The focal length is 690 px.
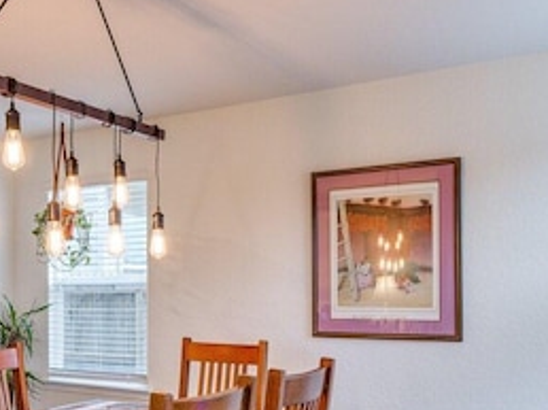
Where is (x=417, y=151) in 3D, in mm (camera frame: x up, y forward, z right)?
(256, 3968, 717)

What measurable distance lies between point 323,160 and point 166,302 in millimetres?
1319

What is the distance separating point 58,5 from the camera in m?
2.77

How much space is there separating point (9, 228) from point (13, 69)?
184 centimetres

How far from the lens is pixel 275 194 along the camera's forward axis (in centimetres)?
424

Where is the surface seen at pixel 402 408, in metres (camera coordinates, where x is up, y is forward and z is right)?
(-1.10, 3.81, 0.67)

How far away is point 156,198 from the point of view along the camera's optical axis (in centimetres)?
453

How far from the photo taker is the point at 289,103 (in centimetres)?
427

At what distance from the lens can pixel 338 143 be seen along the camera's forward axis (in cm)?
414

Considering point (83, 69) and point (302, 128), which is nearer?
point (83, 69)

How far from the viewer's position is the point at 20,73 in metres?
3.56

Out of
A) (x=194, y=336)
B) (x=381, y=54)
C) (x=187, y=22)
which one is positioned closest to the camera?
(x=187, y=22)

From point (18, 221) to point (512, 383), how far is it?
344cm

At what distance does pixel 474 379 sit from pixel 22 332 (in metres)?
3.00

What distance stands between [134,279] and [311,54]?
6.34 feet

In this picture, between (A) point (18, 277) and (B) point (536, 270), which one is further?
(A) point (18, 277)

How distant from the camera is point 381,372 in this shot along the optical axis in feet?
12.7

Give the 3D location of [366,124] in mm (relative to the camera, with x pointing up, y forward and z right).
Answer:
(420, 4089, 470)

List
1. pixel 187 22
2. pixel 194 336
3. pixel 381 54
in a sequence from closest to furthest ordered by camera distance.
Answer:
1. pixel 187 22
2. pixel 381 54
3. pixel 194 336

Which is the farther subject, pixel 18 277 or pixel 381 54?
pixel 18 277

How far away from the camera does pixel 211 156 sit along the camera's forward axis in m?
4.43

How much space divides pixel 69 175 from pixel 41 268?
2764mm

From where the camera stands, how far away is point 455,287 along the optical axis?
378 centimetres
